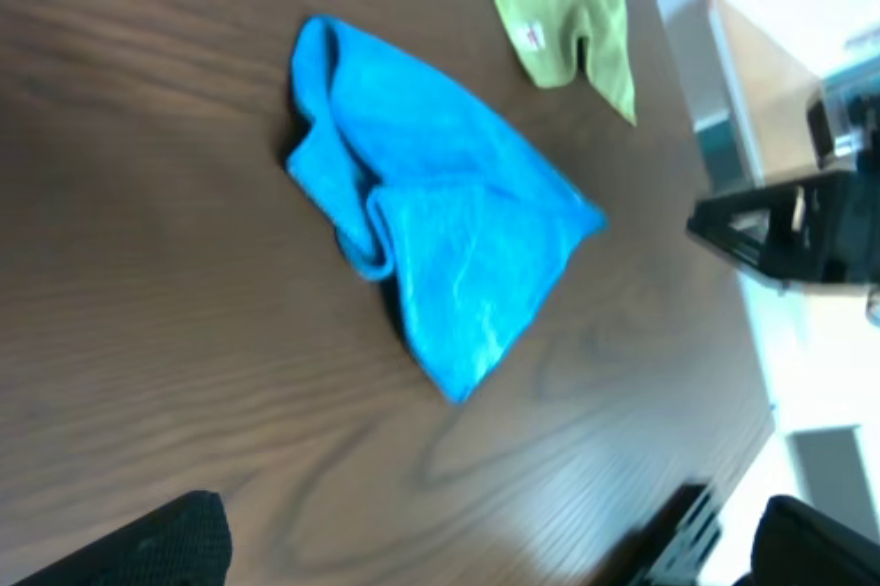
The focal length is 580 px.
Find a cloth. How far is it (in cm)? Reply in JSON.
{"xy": [459, 218], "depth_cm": 38.3}
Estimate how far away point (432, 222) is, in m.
0.363
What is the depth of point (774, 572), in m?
0.089
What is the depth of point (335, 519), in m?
0.307
